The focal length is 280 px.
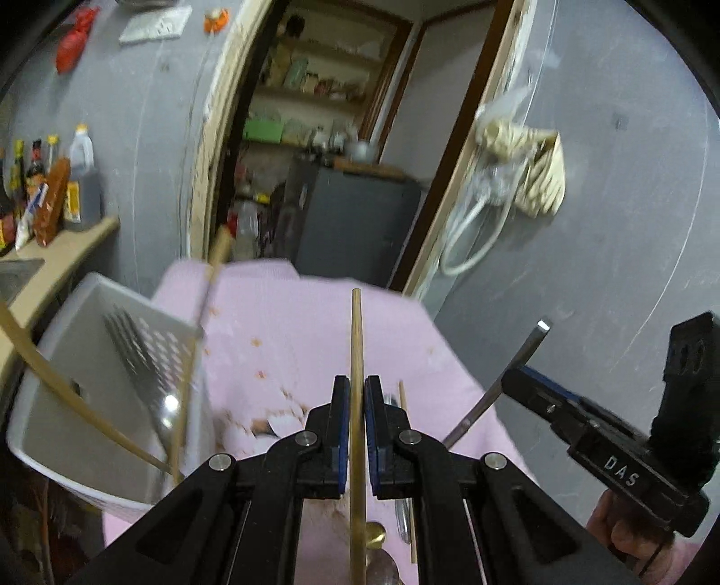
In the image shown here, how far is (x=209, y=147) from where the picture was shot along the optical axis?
19.20 inches

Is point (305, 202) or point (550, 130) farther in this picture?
point (305, 202)

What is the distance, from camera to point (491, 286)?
30.95 inches

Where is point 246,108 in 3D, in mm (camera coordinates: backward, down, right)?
(-1095, -1097, -584)

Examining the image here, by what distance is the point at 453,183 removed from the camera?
0.756m

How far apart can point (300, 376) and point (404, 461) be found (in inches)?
10.12

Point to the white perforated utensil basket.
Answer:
(90,387)

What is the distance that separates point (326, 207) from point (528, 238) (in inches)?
29.03

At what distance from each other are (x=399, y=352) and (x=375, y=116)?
177.2 cm

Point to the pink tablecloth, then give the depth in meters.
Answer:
(288, 324), 0.373 meters

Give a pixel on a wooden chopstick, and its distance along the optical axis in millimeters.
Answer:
(357, 342), 142 millimeters

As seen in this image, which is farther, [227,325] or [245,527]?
[227,325]

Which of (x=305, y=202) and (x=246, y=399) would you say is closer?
(x=246, y=399)

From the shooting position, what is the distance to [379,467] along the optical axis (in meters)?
0.070

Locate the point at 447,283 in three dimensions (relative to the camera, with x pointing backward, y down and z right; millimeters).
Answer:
(-940, -106, 324)

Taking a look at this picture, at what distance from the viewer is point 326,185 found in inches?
37.98

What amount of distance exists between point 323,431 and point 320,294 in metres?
0.370

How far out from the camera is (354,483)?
102 millimetres

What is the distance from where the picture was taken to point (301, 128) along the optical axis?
5.092 ft

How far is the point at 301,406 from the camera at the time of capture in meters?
0.286
